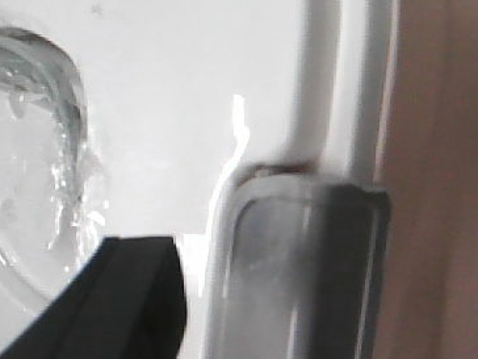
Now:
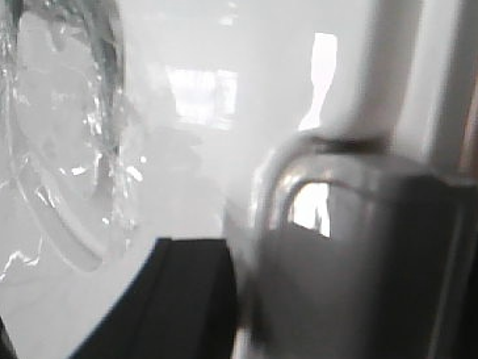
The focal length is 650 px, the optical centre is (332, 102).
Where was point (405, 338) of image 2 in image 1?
[338, 315]
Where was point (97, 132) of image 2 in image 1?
[61, 185]
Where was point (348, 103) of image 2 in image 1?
[285, 135]
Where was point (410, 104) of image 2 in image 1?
[333, 133]
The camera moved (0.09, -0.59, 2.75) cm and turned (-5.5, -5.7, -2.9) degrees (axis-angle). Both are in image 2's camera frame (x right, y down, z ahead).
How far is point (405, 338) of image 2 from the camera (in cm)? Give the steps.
Match in image 1: (338, 315)
Lens distortion: small
With the camera's turn undone = (338, 315) rotated by (5.5, 5.7, 2.9) degrees = (393, 250)
Shift in y = 250 - 338 = -88 px
Pixels from centre = 250 - 102 = 148 px
Depth = (focal length * move down - pixels from centre * move ahead) / shift = (650 * (-0.59) - 148 * 2.75) / (-88) = (-383.5 - 407) / (-88) = -790.5 / (-88) = 9.0 cm
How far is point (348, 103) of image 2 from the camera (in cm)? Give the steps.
Match in image 1: (285, 135)
Lens distortion: small
With the camera's turn undone = (285, 135) rotated by (5.5, 5.7, 2.9) degrees = (350, 72)
Shift in y = 72 - 103 = -31 px
Pixels from centre = 72 - 102 = -30 px
Depth = (focal length * move down - pixels from centre * move ahead) / shift = (650 * (-0.59) - (-30) * 2.75) / (-31) = (-383.5 - (-82.5)) / (-31) = -301 / (-31) = 9.7 cm
